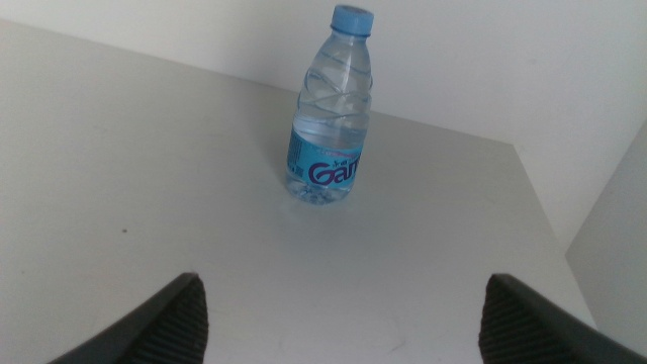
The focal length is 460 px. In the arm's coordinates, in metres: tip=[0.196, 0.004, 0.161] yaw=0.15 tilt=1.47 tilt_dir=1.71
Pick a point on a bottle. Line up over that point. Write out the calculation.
Bottle: at (334, 111)
Where the gripper would land: below the picture
Offset right in the picture: about 0.006 m
Offset up in the picture: about 0.269 m
Picture right, in the arm's axes = (cos(yaw), sin(yaw)) = (cos(0.15), sin(0.15)) = (0.989, 0.149)
Picture up, in the arm's axes = (-sin(yaw), cos(yaw)) = (-0.149, 0.989)
Move = offset right * picture right + offset up * picture up = 0.006 * (0.989, 0.149) + 0.269 * (-0.149, 0.989) = (-0.034, 0.267) m
Target = tip + move = (0.196, 0.004) + (-0.034, 0.267) = (0.162, 0.271) m
Distance to move = sqrt((-0.034)^2 + 0.267^2) = 0.269 m
Already lined up (within 0.02 m)? 0.269 >= 0.02, so no
